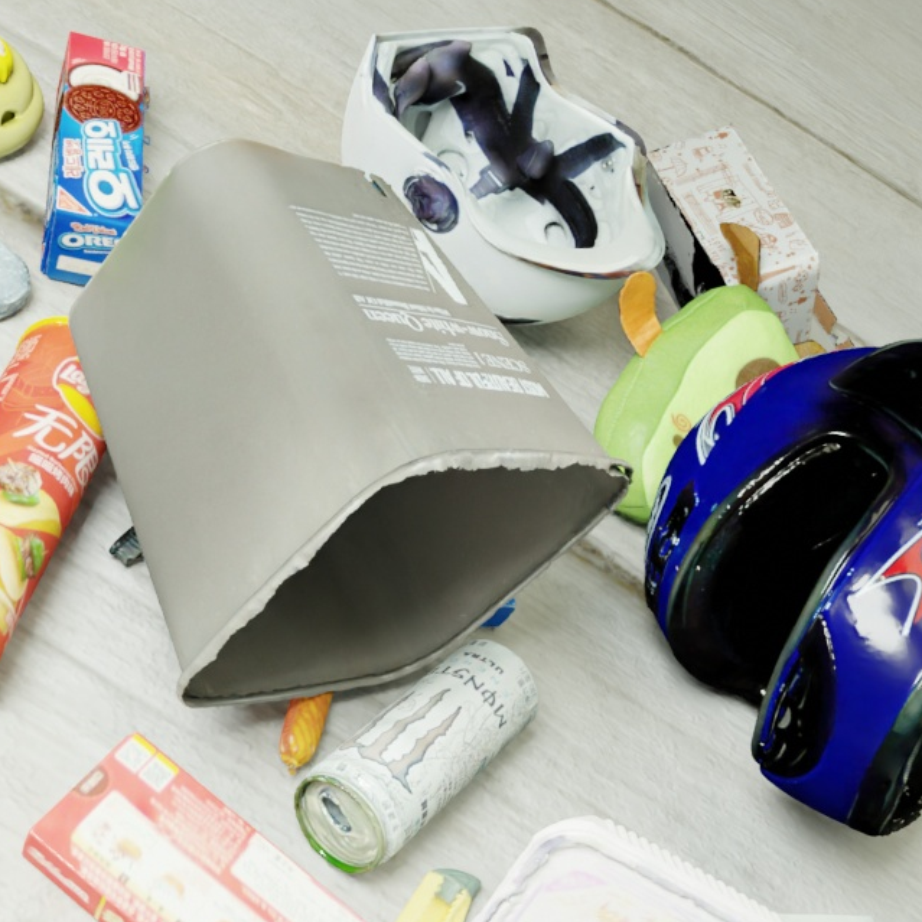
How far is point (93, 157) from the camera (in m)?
0.859
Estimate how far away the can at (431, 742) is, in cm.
68.8
